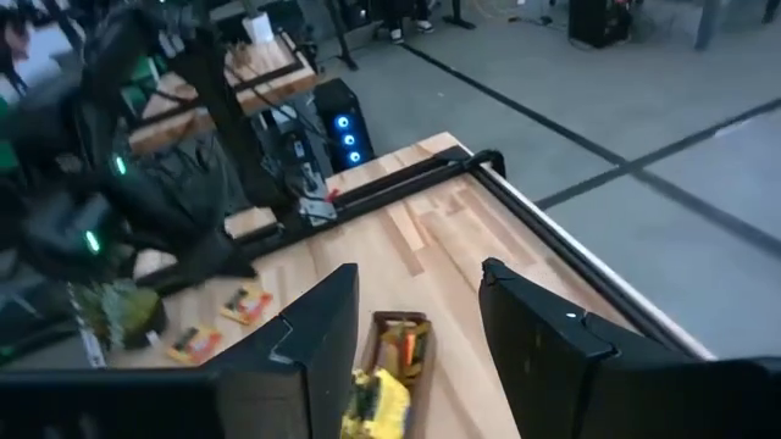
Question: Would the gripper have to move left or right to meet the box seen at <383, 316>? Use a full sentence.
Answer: The box seen at <383, 316> is positioned to the gripper's left.

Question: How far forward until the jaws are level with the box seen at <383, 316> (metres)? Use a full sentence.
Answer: Measured along the approach axis, the fingertips are short of the box seen at <383, 316> by 0.335 metres.

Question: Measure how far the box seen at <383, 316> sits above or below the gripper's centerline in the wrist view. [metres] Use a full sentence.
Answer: The vertical component of the box seen at <383, 316>'s offset from the gripper axis, in the wrist image, is 0.243 metres down.

